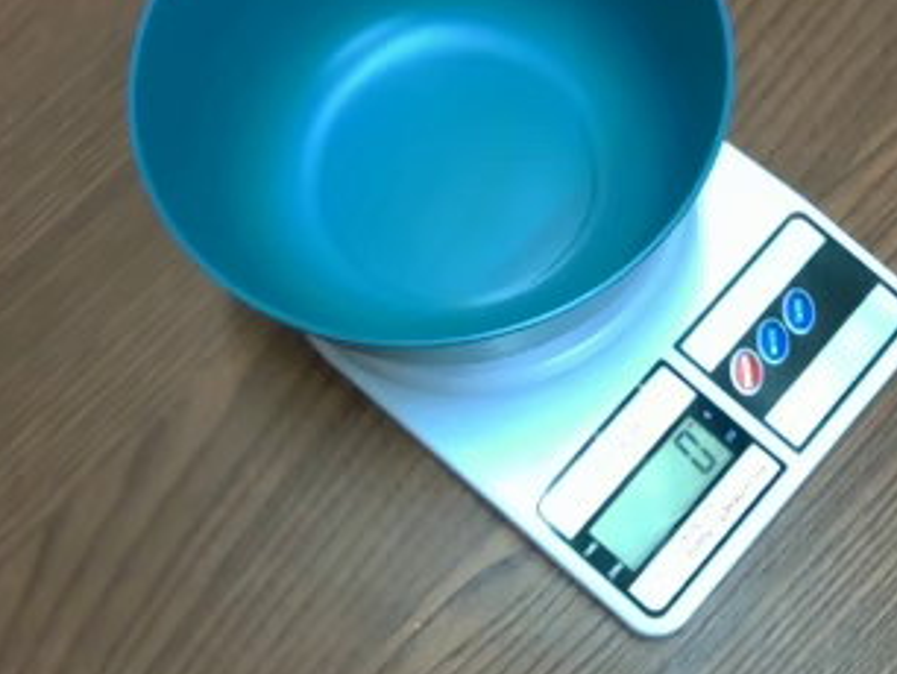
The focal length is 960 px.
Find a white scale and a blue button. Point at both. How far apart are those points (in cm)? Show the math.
White scale: pixel (643, 435), depth ≈ 31.6 cm
Blue button: pixel (798, 306), depth ≈ 32.7 cm
Difference across the image ≈ 7.0 cm
Depth difference = 32.7 - 31.6 = 1.1 cm
Distance = √(difference across the image² + depth difference²) = √(7.0² + 1.1²) = 7.1 cm
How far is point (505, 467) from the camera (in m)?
0.31
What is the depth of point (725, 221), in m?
0.33
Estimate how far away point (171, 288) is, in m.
0.36
